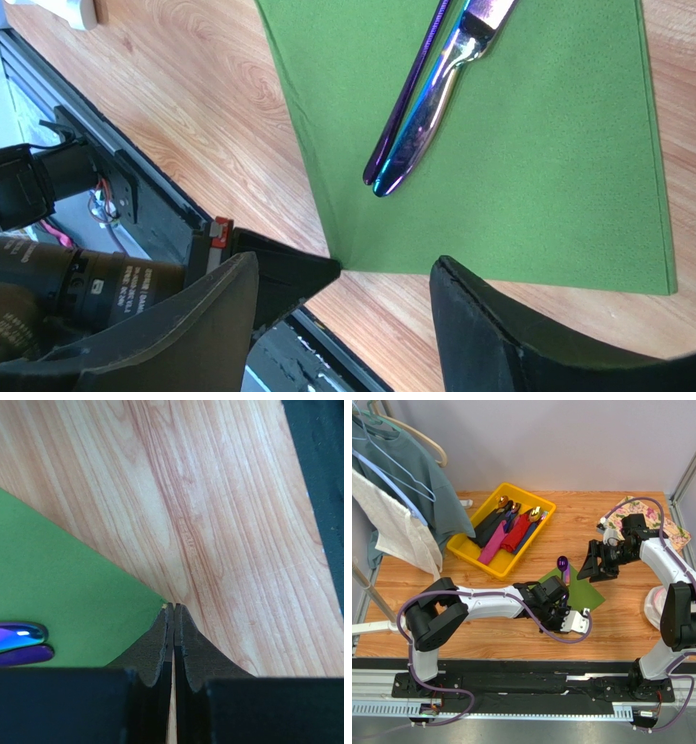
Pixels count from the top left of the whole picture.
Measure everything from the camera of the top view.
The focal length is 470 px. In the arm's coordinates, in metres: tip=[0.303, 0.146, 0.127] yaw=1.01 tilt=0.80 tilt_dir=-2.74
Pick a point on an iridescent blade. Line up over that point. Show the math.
Iridescent blade: pixel (435, 102)
Where the gripper would land: (495, 164)
Gap right in the image ~ -0.033 m
Gap up in the image ~ 0.026 m
Image right, in the arm's axes = (cos(yaw), sin(yaw)) = (cos(1.01), sin(1.01)) = (0.532, 0.847)
Image up, in the arm's axes = (-sin(yaw), cos(yaw)) = (-0.847, 0.532)
Move = gap right * image right + gap up * image up = -0.033 * (0.532, 0.847) + 0.026 * (-0.847, 0.532) = (-0.040, -0.014) m
New position = tip + move = (0.303, 0.146) + (-0.040, -0.014) = (0.263, 0.132) m
Length of the move = sqrt((-0.040)**2 + (-0.014)**2) = 0.042 m
Lined up before the move (within 0.02 m)? 0.042 >= 0.02, so no
